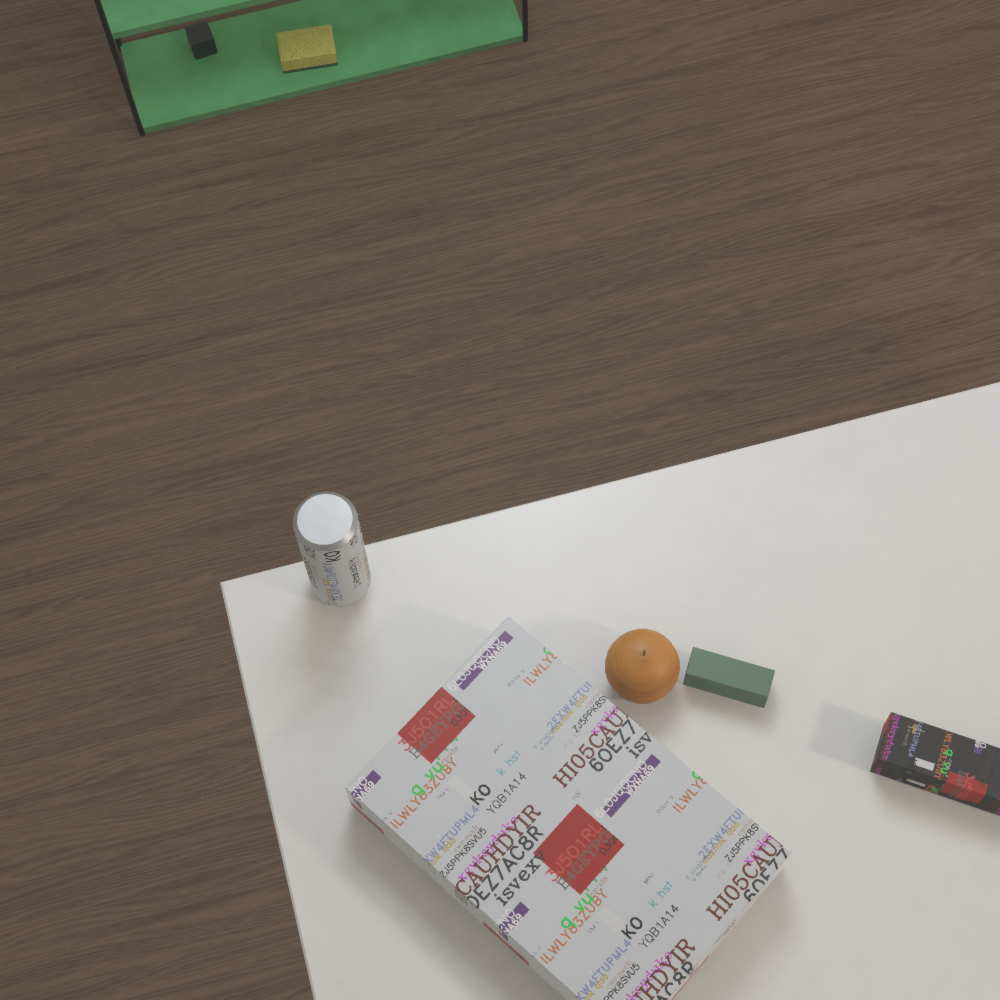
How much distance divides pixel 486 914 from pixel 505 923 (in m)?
0.016

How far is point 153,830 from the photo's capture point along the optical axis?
7.979ft

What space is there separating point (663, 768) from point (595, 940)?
0.149m

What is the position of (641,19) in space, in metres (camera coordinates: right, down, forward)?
(0.224, -0.759, 2.945)

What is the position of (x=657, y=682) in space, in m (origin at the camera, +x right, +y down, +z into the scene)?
(0.130, 0.151, 1.541)

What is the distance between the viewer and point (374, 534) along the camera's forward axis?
259.6cm

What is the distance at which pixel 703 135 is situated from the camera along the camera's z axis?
285.4 centimetres

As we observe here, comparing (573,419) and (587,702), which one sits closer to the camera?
(587,702)

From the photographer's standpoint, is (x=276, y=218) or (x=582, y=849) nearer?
(x=582, y=849)

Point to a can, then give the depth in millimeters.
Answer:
[332,548], 1507 millimeters

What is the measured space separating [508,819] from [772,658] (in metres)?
0.278

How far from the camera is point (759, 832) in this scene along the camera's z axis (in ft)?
4.863

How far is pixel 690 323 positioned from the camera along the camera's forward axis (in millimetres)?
2721

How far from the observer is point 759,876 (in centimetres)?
146.8

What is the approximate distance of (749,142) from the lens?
2.847 metres

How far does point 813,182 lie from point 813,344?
278 mm

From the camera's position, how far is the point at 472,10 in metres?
2.943

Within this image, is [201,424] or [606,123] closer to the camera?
[201,424]
